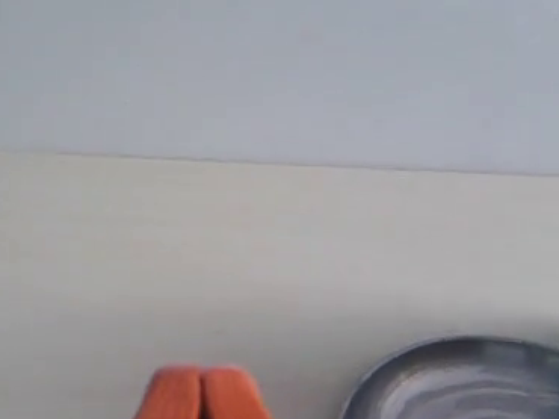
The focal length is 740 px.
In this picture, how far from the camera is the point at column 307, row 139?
27.5 inches

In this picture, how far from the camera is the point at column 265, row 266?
22.6 inches

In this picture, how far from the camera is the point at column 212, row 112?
26.2 inches

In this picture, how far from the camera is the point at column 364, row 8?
24.9 inches

